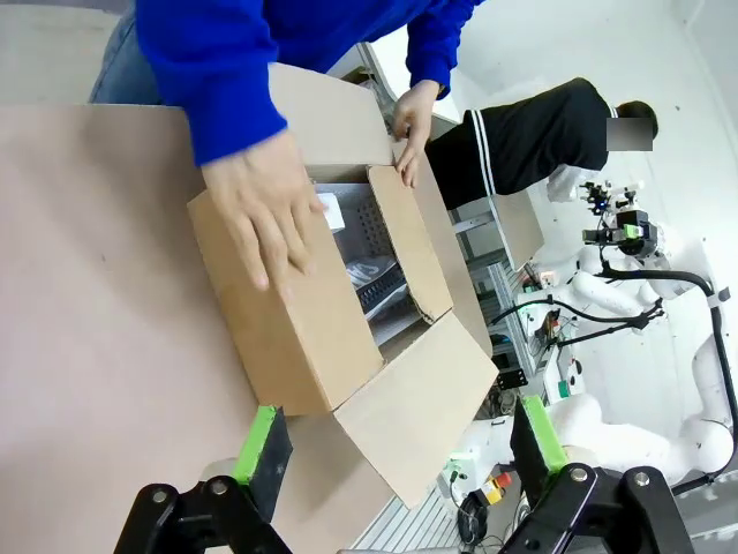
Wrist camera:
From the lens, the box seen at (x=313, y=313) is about 39.1 centimetres away.
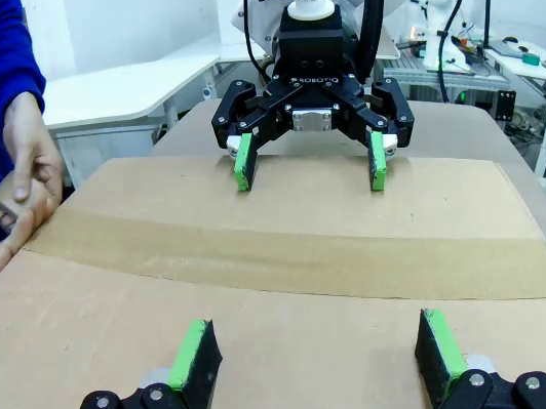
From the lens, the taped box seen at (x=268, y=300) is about 16.9 centimetres away.
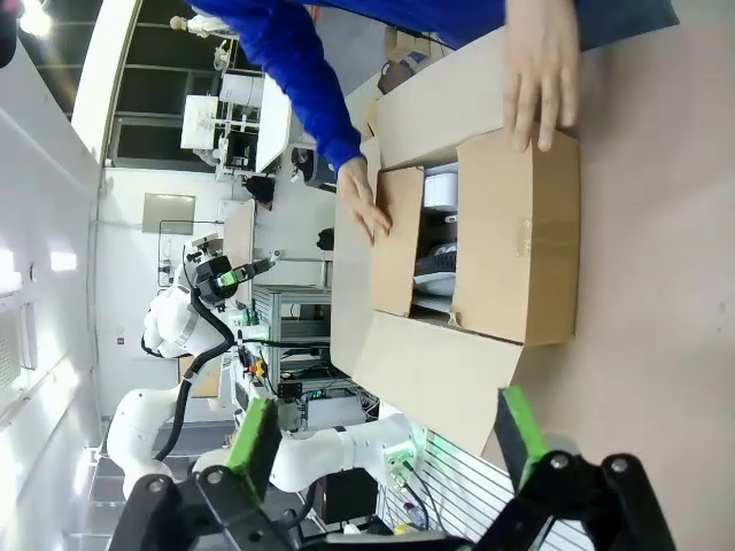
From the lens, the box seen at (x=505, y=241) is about 44.3 centimetres away.
